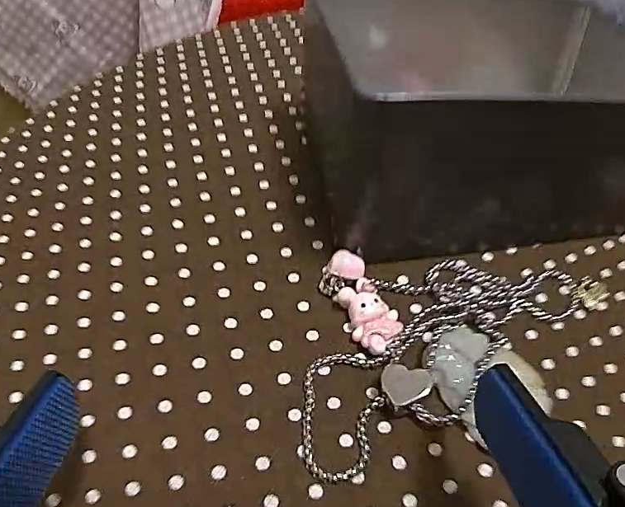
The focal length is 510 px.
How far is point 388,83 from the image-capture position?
0.431 ft

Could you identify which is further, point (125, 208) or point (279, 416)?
point (125, 208)

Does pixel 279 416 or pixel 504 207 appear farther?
pixel 504 207

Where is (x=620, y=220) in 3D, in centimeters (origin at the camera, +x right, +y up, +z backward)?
(13.0, 1.2, -18.7)

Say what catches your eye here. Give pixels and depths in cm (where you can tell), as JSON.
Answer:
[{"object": "silver chain necklace", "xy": [406, 373]}, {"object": "pink bunny charm", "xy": [369, 316], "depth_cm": 15.6}, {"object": "dark box", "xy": [480, 159], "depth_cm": 14.8}, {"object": "worktop", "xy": [125, 250], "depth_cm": 17.5}]

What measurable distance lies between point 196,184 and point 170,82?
8.3 centimetres

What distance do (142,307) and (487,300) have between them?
0.116m

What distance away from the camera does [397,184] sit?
0.150m

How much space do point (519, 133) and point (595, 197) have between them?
0.186ft

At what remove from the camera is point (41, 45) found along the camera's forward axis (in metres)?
0.812

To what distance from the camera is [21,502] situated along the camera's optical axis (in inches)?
3.01

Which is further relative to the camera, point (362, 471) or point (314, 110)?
point (314, 110)

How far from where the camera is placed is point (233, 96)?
0.243 metres

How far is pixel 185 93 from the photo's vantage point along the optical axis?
24.4 cm

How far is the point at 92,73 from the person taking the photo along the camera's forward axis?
0.866m

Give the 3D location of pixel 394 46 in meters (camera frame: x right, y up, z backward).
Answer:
(0.026, 0.064, -0.147)

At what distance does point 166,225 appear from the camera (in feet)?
0.604

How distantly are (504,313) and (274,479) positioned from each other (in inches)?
3.69
